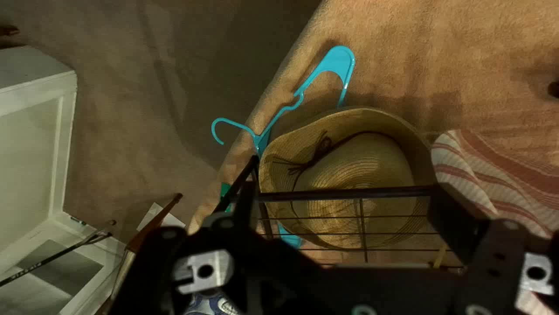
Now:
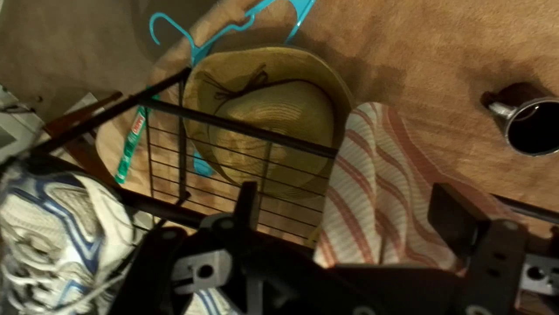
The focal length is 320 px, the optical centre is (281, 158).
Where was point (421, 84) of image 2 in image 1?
[479, 97]
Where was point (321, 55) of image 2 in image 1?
[372, 105]
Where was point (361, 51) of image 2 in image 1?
[409, 89]
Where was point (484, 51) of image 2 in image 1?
[530, 48]
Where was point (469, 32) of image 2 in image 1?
[507, 38]
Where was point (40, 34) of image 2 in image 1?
[103, 167]
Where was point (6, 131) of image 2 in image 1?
[93, 260]
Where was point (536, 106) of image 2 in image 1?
out of view
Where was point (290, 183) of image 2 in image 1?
[389, 230]
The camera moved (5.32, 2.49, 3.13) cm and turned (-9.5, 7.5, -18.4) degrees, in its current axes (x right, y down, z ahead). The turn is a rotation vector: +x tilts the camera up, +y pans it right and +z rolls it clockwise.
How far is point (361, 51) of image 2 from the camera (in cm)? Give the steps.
In image 1: (409, 89)
Lens distortion: small
Without the rotation = (409, 89) rotated by (9.5, -7.5, 18.4) degrees = (390, 75)
Shift in x = 390 - 361 = 29 px
Pixels from centre = 390 - 281 = 109 px
Depth = (focal length * move right - pixels from centre * move ahead) / shift = (320 * 5.32 - 109 * 3.13) / 29 = (1702.4 - 341.17) / 29 = 1361.23 / 29 = 46.9 cm
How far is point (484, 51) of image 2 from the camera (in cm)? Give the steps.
In image 1: (530, 48)
Lens distortion: small
Without the rotation = (530, 48) rotated by (9.5, -7.5, 18.4) degrees = (507, 76)
Shift in y = 76 - 51 = 25 px
Pixels from centre = 76 - 158 = -82 px
Depth = (focal length * move down - pixels from centre * move ahead) / shift = (320 * 2.49 - (-82) * 3.13) / 25 = (796.8 - (-256.66)) / 25 = 1053.46 / 25 = 42.1 cm
